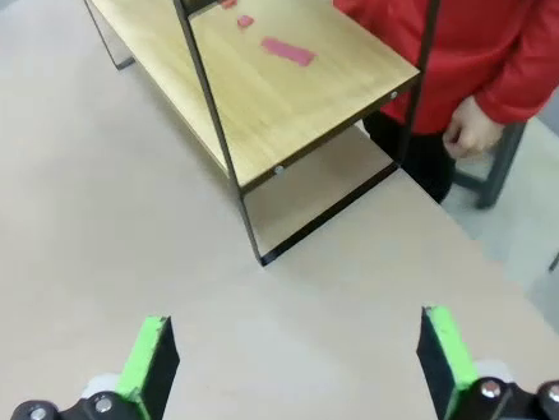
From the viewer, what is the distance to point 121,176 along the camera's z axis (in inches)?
22.26

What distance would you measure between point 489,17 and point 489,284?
12.61 inches

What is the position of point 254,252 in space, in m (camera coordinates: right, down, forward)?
(-0.027, 0.045, 0.491)

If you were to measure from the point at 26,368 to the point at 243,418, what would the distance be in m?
0.258

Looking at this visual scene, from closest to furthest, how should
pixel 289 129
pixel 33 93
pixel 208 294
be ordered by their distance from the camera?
pixel 289 129 → pixel 208 294 → pixel 33 93

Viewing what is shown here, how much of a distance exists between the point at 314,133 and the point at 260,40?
12.8 centimetres

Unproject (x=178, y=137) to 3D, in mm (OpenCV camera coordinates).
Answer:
(-133, -95, 586)

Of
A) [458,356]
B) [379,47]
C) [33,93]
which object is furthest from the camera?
[33,93]

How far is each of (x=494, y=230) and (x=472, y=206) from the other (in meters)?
0.106

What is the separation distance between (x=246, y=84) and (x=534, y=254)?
48.12 inches

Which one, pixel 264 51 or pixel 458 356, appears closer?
pixel 458 356

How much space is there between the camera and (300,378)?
0.437m

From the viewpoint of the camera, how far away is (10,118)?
0.635 meters

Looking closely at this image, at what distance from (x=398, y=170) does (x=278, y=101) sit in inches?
8.32

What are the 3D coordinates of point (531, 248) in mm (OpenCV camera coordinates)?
(787, 126, 1283)

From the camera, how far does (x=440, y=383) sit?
11.2cm

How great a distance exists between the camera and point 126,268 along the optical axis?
50.5 centimetres

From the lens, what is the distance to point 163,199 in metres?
0.544

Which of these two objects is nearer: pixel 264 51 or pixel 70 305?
pixel 264 51

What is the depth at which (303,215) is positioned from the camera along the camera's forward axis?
0.521 meters

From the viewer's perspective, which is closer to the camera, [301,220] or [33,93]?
[301,220]

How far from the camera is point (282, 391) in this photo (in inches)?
17.01

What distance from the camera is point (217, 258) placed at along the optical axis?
50.4 cm
